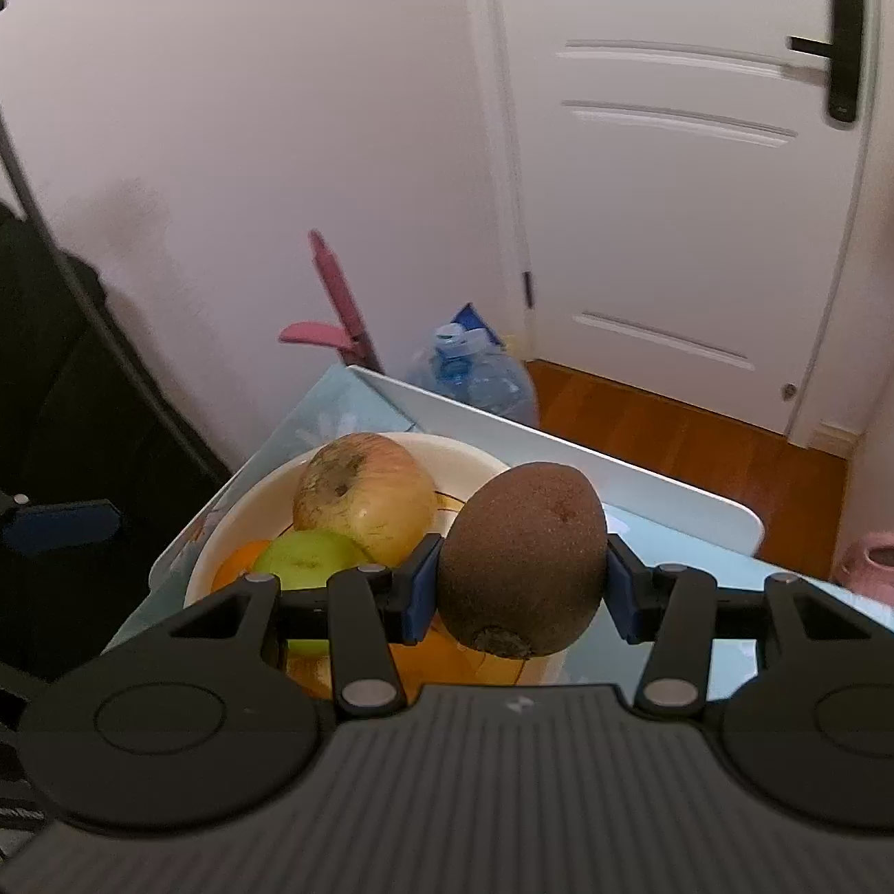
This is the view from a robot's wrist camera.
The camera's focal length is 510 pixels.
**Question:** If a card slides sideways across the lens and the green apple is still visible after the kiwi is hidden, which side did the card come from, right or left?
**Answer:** right

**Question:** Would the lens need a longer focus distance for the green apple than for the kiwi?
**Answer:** yes

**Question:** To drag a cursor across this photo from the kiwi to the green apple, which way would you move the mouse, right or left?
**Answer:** left

